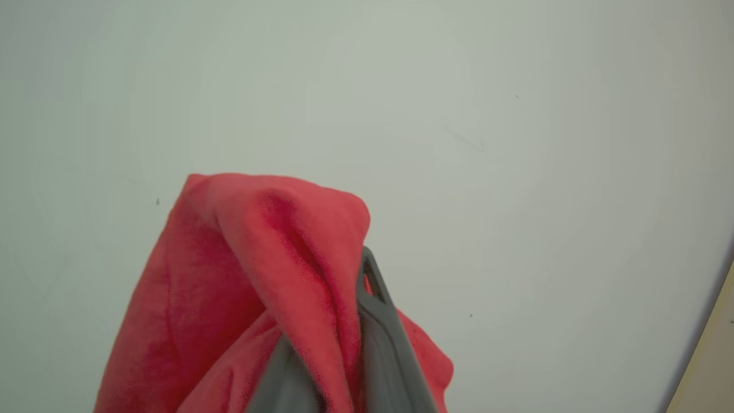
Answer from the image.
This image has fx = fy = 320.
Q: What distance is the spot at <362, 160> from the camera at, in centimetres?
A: approximately 45.9 cm
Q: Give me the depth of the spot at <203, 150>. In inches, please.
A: approximately 15.5 in
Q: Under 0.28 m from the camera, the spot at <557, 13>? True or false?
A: false
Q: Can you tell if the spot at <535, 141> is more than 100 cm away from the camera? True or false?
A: false
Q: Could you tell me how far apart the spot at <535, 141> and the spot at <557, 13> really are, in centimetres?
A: approximately 20.6 cm
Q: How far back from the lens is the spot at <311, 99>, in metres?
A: approximately 0.430 m
